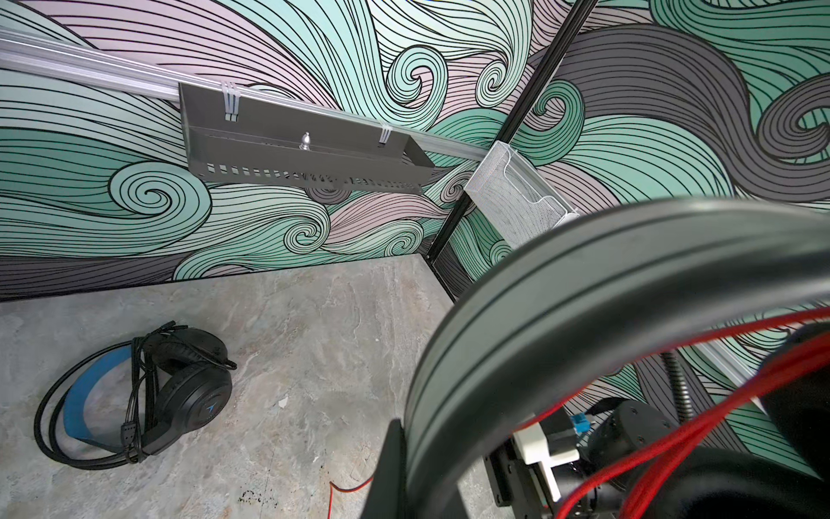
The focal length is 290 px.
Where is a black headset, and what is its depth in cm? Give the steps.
Position in the image: (188, 352)
Edges: (104, 348), (162, 450)
Span in pixels = √((162 - 104)² + (450 - 348)²) = 117 px
Actual span ≈ 18.2 cm
Depth = focal length × actual span / span in pixels = 290 × 18.2 / 117 = 45.1 cm
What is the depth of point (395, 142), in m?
0.633
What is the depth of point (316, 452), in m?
0.525
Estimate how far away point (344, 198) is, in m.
0.731
